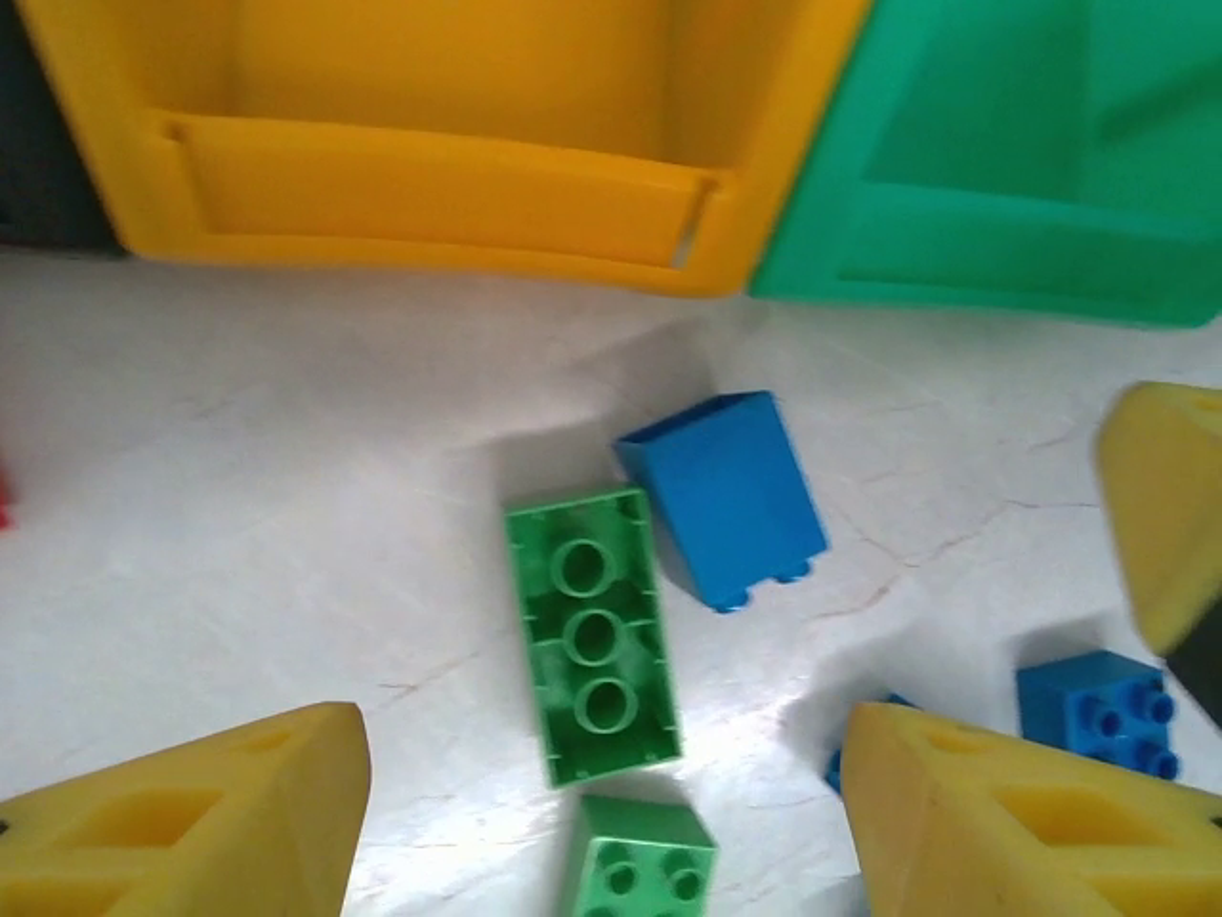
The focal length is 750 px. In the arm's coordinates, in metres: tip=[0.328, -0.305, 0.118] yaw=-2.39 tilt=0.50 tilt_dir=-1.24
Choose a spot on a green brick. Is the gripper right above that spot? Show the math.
Green brick: pixel (579, 553)
Going straight down, the gripper lands at: (527, 614)
Gap right in the image: about 0.013 m
Gap up in the image: about 0.014 m
Image right, in the arm's axes = (cos(yaw), sin(yaw)) = (cos(-2.39), sin(-2.39)) = (-0.731, -0.683)
Image up, in the arm's axes = (-sin(yaw), cos(yaw)) = (0.683, -0.731)
Move = gap right * image right + gap up * image up = 0.013 * (-0.731, -0.683) + 0.014 * (0.683, -0.731) = (0.000, -0.019) m
New position = tip + move = (0.328, -0.305) + (0.000, -0.019) = (0.328, -0.324) m
Length of the move = sqrt(0.000^2 + (-0.019)^2) = 0.019 m
Lined up (within 0.02 m)? 0.019 < 0.02, so yes
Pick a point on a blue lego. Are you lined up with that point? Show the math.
Blue lego: pixel (718, 472)
Going straight down, the gripper lands at: (527, 614)
Gap right in the image: about 0.040 m
Gap up in the image: about 0.032 m
Image right, in the arm's axes = (cos(yaw), sin(yaw)) = (cos(-2.39), sin(-2.39)) = (-0.731, -0.683)
Image up, in the arm's axes = (-sin(yaw), cos(yaw)) = (0.683, -0.731)
Move = gap right * image right + gap up * image up = 0.040 * (-0.731, -0.683) + 0.032 * (0.683, -0.731) = (-0.007, -0.051) m
New position = tip + move = (0.328, -0.305) + (-0.007, -0.051) = (0.321, -0.356) m
Length of the move = sqrt((-0.007)^2 + (-0.051)^2) = 0.051 m
Lined up (within 0.02 m)? 0.051 >= 0.02, so no
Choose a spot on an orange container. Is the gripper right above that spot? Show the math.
Orange container: pixel (613, 191)
Going straight down, the gripper lands at: (527, 614)
Gap right in the image: about 0.013 m
Gap up in the image: about 0.086 m
Image right, in the arm's axes = (cos(yaw), sin(yaw)) = (cos(-2.39), sin(-2.39)) = (-0.731, -0.683)
Image up, in the arm's axes = (-sin(yaw), cos(yaw)) = (0.683, -0.731)
Move = gap right * image right + gap up * image up = 0.013 * (-0.731, -0.683) + 0.086 * (0.683, -0.731) = (0.049, -0.072) m
New position = tip + move = (0.328, -0.305) + (0.049, -0.072) = (0.377, -0.377) m
Length of the move = sqrt(0.049^2 + (-0.072)^2) = 0.087 m
Lined up (within 0.02 m)? 0.087 >= 0.02, so no
